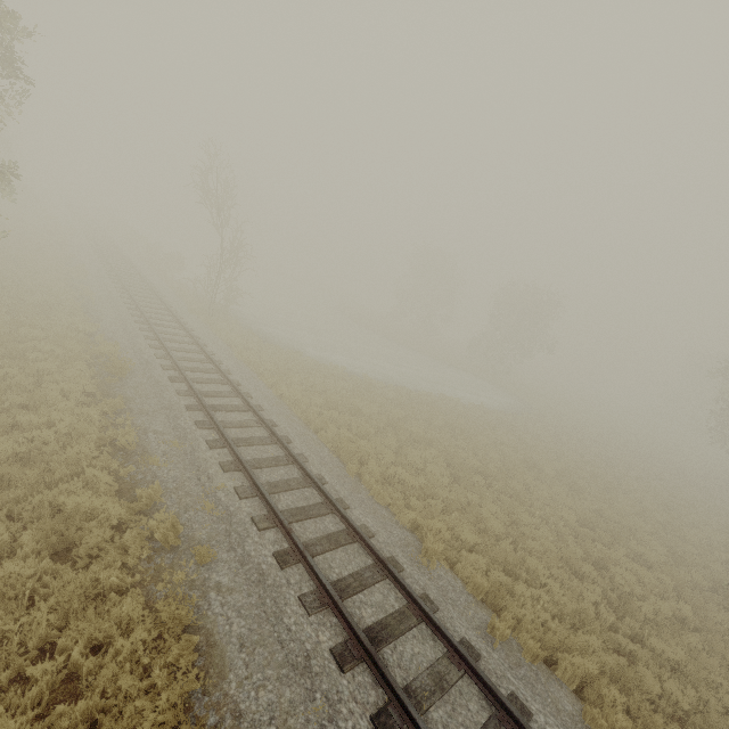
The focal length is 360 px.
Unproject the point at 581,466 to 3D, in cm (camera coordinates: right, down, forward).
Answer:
(1216, 571, 2042)

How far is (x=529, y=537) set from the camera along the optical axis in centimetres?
1177

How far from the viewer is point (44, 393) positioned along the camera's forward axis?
960cm

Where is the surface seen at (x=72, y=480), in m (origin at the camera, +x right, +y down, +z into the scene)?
(-6.31, 2.50, 7.87)

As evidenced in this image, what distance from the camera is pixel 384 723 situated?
4957 millimetres

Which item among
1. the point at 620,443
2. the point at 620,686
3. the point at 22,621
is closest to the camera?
the point at 22,621

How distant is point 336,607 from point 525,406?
32.0 m

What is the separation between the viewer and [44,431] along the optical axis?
8203mm

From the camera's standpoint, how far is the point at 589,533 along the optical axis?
1292 centimetres

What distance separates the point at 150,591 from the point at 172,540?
789 millimetres

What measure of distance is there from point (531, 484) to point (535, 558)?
5.73 metres

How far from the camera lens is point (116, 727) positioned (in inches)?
171

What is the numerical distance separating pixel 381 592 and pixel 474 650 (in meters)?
1.87

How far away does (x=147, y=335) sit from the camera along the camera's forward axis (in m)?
15.1

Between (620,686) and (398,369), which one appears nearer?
(620,686)

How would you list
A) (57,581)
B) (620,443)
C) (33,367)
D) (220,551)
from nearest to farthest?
1. (57,581)
2. (220,551)
3. (33,367)
4. (620,443)

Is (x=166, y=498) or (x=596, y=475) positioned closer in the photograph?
(x=166, y=498)

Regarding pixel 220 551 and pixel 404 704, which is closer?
pixel 404 704

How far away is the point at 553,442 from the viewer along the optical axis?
76.3ft

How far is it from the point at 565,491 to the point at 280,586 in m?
14.3

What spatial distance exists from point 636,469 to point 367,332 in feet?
91.0
